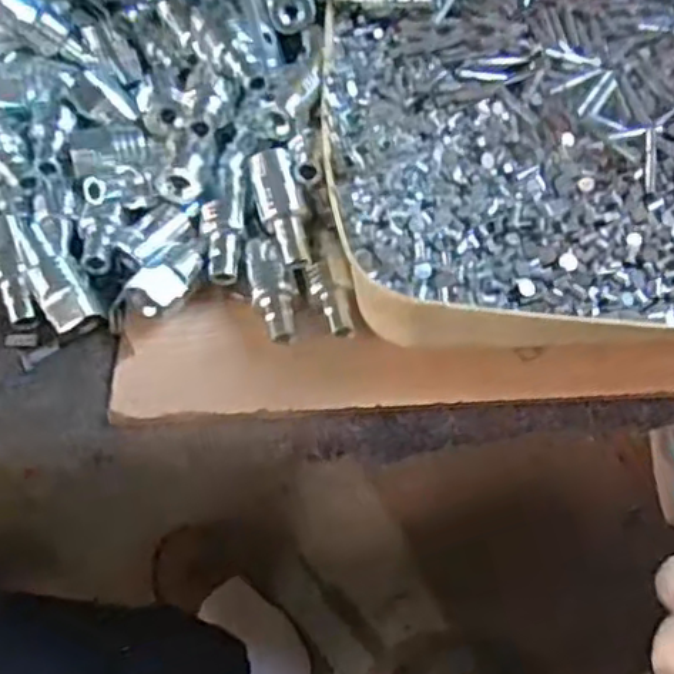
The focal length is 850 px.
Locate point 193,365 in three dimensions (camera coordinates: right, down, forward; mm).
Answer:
(-58, 12, 379)

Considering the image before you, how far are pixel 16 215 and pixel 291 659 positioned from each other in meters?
0.553

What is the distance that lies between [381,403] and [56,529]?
62.8 centimetres

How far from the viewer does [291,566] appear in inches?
36.90

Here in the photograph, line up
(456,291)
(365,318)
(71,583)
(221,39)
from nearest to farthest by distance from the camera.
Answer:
(456,291)
(365,318)
(221,39)
(71,583)

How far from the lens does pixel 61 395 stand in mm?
384

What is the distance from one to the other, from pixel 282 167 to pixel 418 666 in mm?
623

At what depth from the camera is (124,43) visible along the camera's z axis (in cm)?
45.5

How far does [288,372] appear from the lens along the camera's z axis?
36.9 cm

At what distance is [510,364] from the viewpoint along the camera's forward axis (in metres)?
0.366

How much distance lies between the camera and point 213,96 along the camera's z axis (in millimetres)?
399

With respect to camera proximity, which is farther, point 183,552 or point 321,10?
point 183,552

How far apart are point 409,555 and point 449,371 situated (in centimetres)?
61.4

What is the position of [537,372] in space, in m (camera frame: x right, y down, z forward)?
(0.090, 0.016, 0.365)

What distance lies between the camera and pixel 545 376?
36.5cm

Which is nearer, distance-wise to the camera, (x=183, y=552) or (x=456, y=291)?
(x=456, y=291)

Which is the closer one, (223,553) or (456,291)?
(456,291)

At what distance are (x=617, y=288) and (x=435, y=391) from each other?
0.290 ft

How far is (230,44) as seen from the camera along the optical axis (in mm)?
406

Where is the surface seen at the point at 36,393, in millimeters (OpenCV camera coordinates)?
(-122, 24, 385)

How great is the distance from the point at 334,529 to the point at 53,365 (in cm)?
59.9

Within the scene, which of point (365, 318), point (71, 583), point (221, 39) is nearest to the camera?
point (365, 318)

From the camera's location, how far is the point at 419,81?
1.286ft
